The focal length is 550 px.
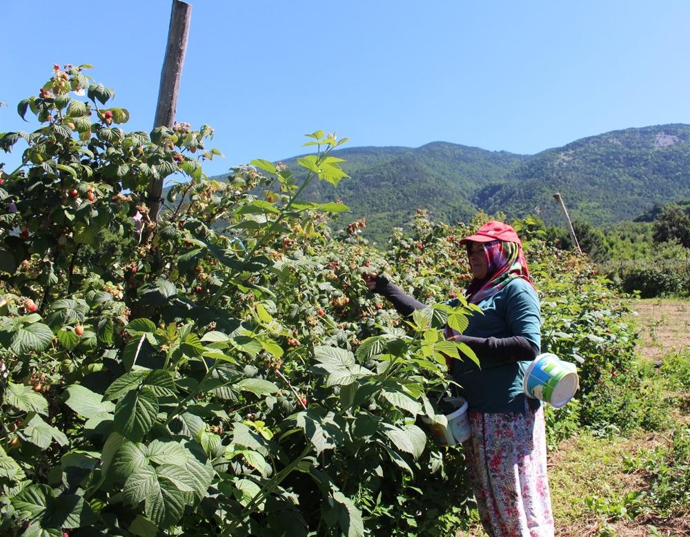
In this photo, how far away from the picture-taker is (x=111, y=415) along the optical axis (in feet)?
4.42

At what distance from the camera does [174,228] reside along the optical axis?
7.14ft

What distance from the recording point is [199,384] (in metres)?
1.37

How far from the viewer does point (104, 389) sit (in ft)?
5.56

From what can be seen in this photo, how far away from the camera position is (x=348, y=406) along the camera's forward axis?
1.49 metres

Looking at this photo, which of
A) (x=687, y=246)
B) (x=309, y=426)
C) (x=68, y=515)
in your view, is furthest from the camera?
(x=687, y=246)

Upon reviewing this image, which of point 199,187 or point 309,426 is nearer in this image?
point 309,426

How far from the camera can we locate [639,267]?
64.1 feet

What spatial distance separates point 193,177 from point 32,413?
1.18m

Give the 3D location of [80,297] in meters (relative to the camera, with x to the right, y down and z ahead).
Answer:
(-0.99, 0.11, 2.04)

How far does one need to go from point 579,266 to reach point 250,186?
5.92 metres

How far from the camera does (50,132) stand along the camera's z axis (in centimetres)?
206

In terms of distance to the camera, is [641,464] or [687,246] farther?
[687,246]

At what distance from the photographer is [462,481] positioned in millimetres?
2979

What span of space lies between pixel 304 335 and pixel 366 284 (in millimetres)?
652

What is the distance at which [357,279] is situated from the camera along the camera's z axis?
9.79 ft

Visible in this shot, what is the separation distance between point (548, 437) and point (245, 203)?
302cm

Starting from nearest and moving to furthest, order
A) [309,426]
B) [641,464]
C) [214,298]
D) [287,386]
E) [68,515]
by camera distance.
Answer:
[68,515] → [309,426] → [214,298] → [287,386] → [641,464]

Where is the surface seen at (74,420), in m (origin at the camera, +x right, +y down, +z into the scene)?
(-0.98, 0.55, 1.99)

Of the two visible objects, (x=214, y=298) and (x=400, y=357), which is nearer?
(x=400, y=357)

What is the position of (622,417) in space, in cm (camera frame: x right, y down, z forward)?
(240, 129, 473)

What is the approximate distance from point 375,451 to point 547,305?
2.76 m

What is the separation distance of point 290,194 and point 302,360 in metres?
0.73
